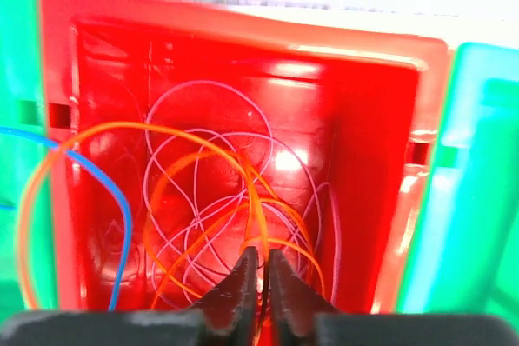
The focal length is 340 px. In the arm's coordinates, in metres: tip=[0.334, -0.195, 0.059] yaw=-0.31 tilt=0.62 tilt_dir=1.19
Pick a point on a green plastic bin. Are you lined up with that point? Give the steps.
Green plastic bin: at (13, 77)
Spot straight below the gripper: (259, 227)
Error right in the picture: about -0.070 m
Error up in the picture: about 0.069 m
Picture right, in the arm's axes = (cos(yaw), sin(yaw)) = (cos(-0.31), sin(-0.31)) = (0.952, -0.305)
Picture up, in the arm's axes = (-sin(yaw), cos(yaw)) = (0.305, 0.952)
Move = error right * picture right + error up * picture up = -0.070 * (0.952, -0.305) + 0.069 * (0.305, 0.952) = (-0.046, 0.087) m
Goal = tip + move = (0.334, -0.195) + (-0.046, 0.087) = (0.288, -0.108) m
Distance to move = sqrt((-0.046)^2 + 0.087^2) = 0.098 m
Lined up (within 0.02 m)? 0.098 >= 0.02, so no
